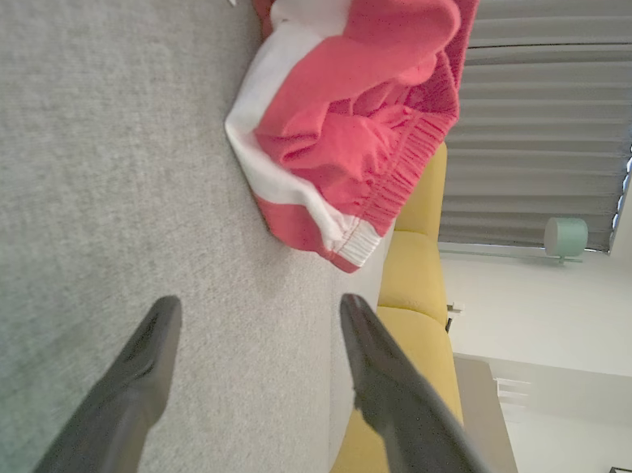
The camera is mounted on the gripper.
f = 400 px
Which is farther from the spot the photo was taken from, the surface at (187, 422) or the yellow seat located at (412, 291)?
The yellow seat located at (412, 291).

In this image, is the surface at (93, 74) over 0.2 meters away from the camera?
No.

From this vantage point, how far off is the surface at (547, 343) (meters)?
2.146 meters.

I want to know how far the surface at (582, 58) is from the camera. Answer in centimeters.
333.9 centimeters.

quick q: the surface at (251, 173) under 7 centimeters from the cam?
No.

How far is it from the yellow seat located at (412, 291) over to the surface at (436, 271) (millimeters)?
430 millimeters.

